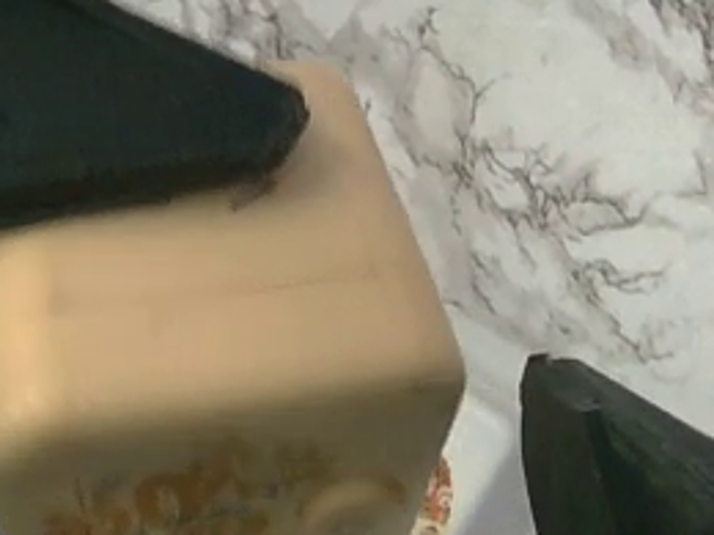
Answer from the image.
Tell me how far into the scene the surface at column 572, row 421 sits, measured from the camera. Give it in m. ~0.124 metres
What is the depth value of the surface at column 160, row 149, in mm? ~123 millimetres
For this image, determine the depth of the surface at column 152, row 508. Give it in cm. ~12.6 centimetres
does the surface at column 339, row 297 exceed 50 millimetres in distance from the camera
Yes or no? Yes
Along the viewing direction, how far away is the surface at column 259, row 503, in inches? ~5.2 inches
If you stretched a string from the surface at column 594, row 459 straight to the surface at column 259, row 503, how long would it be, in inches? ~1.6 inches
